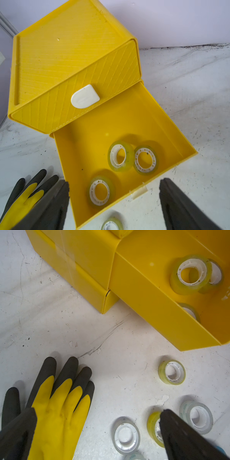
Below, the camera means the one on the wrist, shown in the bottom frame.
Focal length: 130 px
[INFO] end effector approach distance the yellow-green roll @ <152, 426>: 69 millimetres
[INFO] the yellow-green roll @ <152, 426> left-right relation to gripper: Right
